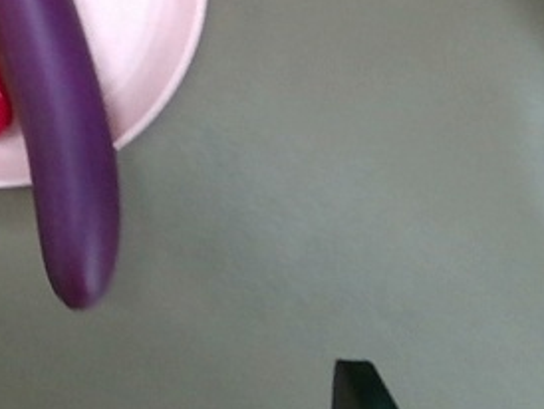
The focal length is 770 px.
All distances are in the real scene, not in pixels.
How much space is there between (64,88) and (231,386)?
225mm

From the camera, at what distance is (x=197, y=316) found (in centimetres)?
45.1

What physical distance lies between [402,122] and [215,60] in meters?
0.123

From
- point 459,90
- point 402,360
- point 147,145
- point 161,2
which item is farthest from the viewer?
point 402,360

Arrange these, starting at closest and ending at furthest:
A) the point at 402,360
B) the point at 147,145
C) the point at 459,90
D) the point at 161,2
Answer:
the point at 161,2 → the point at 147,145 → the point at 459,90 → the point at 402,360

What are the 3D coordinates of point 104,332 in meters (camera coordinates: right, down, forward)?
(-0.094, 0.071, 0.431)

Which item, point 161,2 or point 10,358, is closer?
point 161,2

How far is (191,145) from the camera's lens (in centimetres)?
42.0

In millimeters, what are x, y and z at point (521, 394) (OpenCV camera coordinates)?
(163, 124, 561)

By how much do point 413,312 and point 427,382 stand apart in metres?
0.051

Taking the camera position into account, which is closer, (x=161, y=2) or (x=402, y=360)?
(x=161, y=2)

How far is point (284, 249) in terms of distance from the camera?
46.0 cm

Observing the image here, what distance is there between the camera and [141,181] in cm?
41.5

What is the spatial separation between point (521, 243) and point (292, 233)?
16.0 centimetres

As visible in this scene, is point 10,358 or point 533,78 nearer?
point 10,358

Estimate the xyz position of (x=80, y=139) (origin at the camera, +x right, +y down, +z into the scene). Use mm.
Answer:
(-85, -28, 332)

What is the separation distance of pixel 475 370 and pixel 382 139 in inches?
6.91

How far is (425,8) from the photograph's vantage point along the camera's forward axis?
1.480ft

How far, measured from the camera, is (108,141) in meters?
0.344

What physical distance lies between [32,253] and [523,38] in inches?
12.42

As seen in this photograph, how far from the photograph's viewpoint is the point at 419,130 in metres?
0.473

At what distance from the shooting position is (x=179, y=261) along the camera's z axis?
437mm

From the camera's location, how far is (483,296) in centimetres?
52.5
